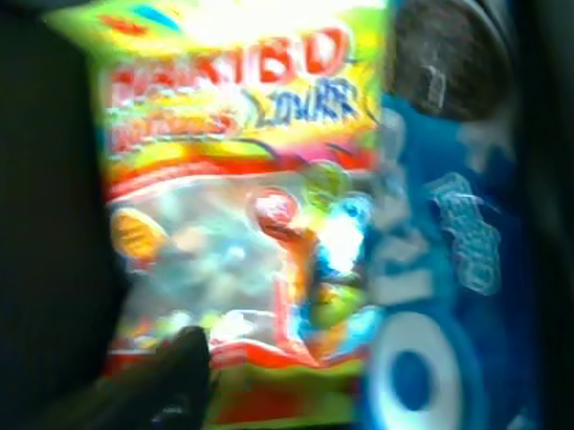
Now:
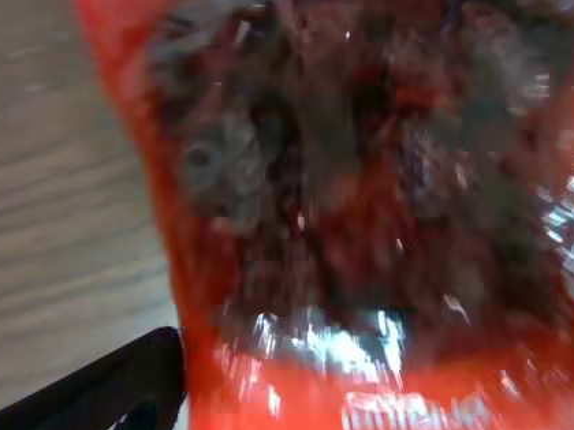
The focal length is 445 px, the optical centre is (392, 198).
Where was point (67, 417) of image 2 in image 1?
on the gripper
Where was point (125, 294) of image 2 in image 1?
out of view
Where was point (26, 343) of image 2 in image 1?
out of view
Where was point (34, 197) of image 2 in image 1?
out of view
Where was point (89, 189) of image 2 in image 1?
out of view
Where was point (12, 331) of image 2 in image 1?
out of view
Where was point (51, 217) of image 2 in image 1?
out of view
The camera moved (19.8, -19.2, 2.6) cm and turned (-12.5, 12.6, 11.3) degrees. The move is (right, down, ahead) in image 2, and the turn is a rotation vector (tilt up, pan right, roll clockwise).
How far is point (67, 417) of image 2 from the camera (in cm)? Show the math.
In image 1: it moves with the camera, so can't triangulate
Depth ≈ 6.4 cm
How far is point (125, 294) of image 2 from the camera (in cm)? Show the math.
In image 1: out of view, so can't triangulate
Depth ≈ 11.9 cm
